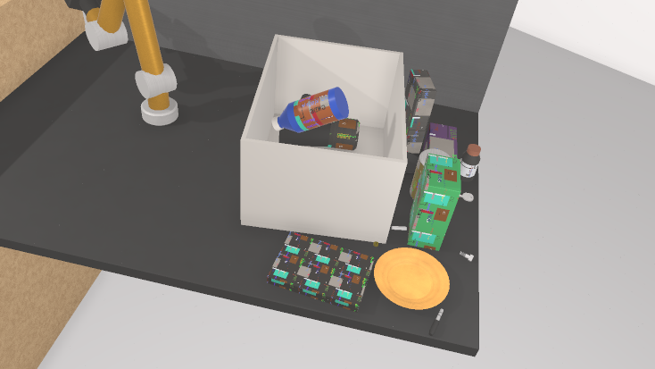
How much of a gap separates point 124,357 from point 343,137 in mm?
1113

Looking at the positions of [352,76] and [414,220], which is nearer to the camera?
[414,220]

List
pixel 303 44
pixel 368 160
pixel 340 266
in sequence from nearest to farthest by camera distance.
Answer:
pixel 368 160, pixel 340 266, pixel 303 44

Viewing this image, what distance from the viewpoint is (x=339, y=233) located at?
1116mm

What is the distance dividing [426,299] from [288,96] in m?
0.626

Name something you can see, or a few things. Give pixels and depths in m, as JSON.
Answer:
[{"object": "box", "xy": [418, 107], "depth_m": 1.257}, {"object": "bottle", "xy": [469, 163], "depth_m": 1.256}, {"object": "book", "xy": [321, 271], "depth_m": 1.032}]

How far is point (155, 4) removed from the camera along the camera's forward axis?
1.563m

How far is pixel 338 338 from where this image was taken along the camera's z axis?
1944mm

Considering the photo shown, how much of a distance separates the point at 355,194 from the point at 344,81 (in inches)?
15.54

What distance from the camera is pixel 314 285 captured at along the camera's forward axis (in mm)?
1007

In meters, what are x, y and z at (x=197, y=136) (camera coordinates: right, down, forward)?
(-0.310, -0.115, 1.314)

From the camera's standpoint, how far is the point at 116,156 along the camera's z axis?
1.232m

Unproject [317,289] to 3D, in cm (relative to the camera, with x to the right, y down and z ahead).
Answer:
(-1.8, 19.3, 100.0)

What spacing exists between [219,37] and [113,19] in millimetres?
405

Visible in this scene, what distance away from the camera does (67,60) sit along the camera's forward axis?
1.489 m

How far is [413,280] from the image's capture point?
3.466 ft

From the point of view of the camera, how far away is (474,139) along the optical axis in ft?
4.665
